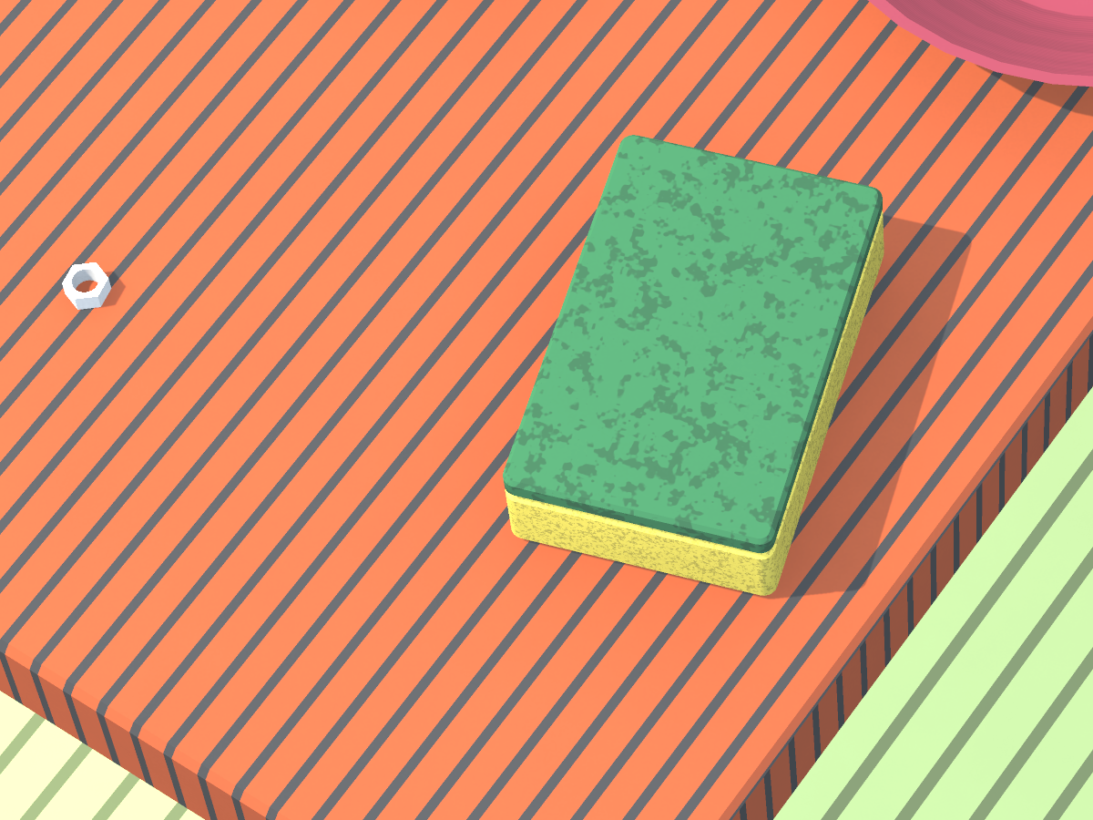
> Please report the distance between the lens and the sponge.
113.7 cm
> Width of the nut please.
1.1 cm
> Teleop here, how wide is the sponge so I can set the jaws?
6.7 cm
